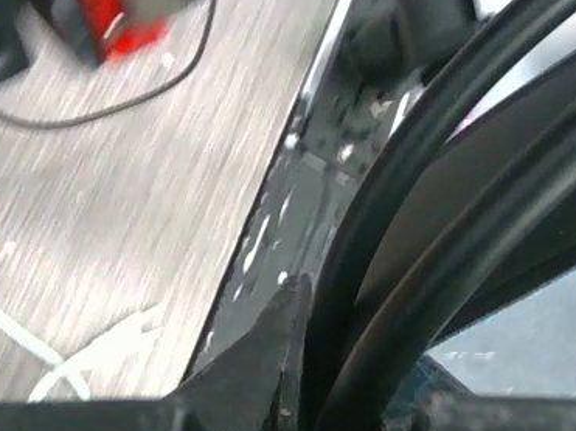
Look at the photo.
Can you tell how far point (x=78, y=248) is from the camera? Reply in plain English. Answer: The camera is separated from point (x=78, y=248) by 419 mm.
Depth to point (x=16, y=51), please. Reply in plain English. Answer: The estimated depth of point (x=16, y=51) from the camera is 75 mm.
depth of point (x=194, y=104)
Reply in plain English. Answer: In camera coordinates, point (x=194, y=104) has a depth of 467 mm.
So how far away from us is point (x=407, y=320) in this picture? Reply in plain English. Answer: Judging by eye, point (x=407, y=320) is 73 mm from the camera.
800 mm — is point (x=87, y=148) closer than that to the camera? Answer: yes
